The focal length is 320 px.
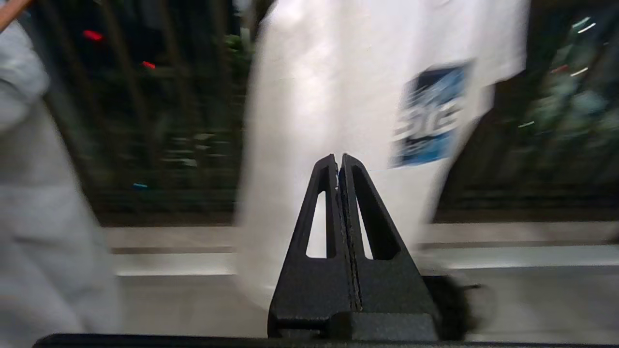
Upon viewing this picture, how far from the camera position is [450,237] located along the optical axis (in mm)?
1151

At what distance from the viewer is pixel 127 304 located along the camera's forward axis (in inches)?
44.43

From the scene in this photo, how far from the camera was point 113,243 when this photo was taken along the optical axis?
1.058 m

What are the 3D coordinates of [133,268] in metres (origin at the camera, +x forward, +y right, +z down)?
(1.206, -0.683, 0.348)

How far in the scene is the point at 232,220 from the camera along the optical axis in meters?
1.136

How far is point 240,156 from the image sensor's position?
101.3 cm

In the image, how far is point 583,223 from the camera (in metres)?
1.222

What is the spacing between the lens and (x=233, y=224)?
45.15 inches

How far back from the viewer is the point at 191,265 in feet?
4.028

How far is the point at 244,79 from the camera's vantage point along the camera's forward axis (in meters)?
0.881
